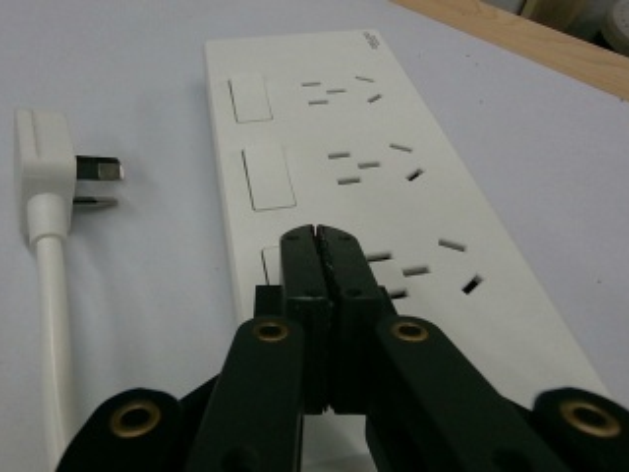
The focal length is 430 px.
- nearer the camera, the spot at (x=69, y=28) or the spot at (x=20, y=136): spot at (x=20, y=136)
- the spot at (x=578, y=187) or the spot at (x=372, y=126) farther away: spot at (x=578, y=187)
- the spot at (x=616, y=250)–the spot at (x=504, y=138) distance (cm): 6.7
